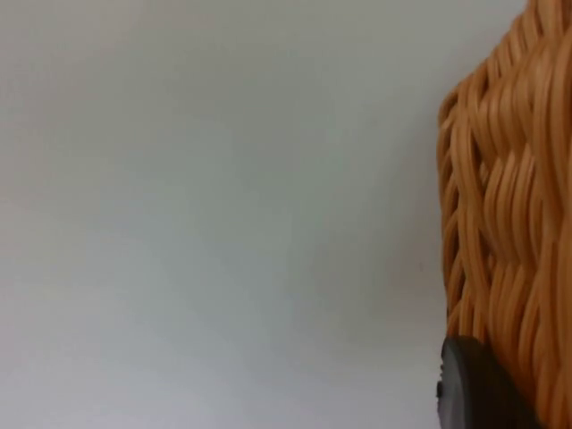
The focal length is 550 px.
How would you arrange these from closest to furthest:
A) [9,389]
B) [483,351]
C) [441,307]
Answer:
[483,351], [9,389], [441,307]

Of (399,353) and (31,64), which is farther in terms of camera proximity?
(399,353)

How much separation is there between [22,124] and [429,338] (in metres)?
0.22

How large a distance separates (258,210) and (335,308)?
0.06 meters

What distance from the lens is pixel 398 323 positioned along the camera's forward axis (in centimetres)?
29.1

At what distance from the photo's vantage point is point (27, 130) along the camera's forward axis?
0.23 metres

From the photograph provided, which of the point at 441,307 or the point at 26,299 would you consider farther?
the point at 441,307

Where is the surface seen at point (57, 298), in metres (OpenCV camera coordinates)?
(-0.095, 0.031, 0.227)

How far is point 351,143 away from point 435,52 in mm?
79

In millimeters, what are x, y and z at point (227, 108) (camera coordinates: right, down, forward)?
(-30, -55, 261)

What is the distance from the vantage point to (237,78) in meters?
0.26

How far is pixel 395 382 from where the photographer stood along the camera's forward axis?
0.29 m

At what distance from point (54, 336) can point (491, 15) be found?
294 millimetres

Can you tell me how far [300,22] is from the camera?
0.28m

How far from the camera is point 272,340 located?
0.26m

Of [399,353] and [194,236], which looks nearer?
[194,236]

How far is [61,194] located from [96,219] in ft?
0.06

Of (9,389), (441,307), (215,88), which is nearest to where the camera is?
(9,389)

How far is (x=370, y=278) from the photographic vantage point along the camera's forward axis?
0.940ft

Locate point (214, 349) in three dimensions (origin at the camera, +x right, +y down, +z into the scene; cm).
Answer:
(-3.4, 5.7, 25.1)

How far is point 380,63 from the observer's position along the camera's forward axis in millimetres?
298

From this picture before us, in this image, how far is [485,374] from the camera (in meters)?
0.12

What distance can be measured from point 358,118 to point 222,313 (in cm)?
12.4
